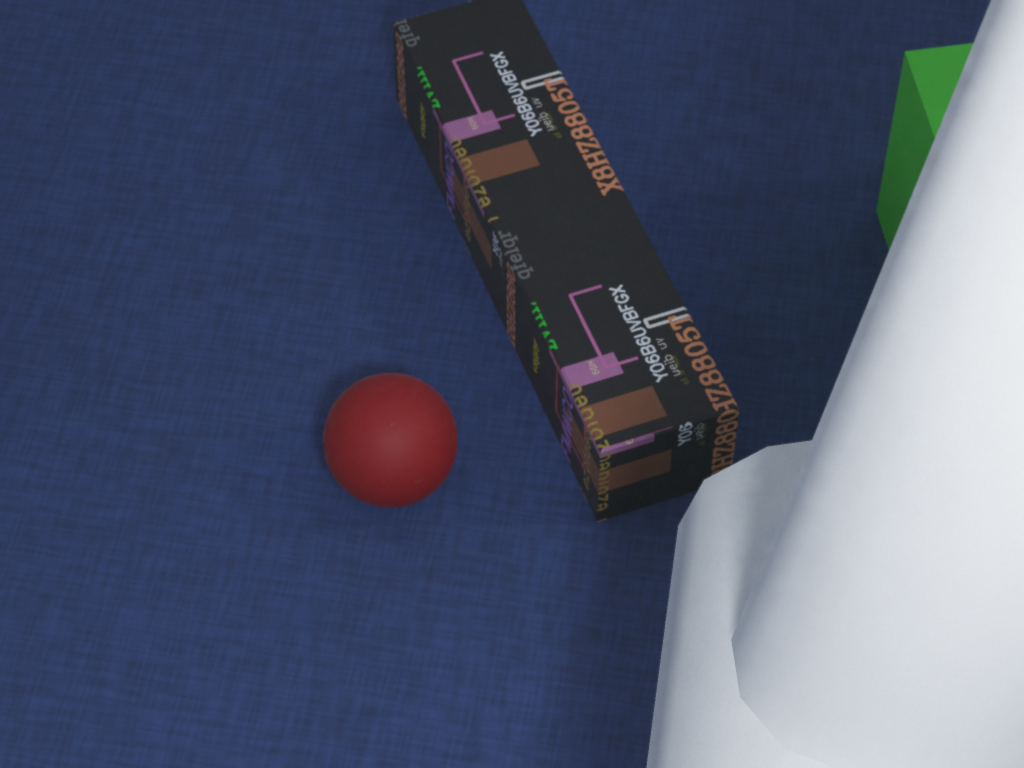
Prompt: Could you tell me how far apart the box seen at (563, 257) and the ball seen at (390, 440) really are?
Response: 83 millimeters

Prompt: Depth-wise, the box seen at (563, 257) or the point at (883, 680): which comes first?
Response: the point at (883, 680)

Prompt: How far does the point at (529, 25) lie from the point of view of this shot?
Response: 834 millimeters

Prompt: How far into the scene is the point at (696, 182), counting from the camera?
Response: 845 millimeters

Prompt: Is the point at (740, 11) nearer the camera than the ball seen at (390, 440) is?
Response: no

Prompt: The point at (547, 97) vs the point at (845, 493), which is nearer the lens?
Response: the point at (845, 493)

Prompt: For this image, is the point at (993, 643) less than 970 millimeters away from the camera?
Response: yes

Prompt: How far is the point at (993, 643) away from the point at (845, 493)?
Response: 36 millimeters

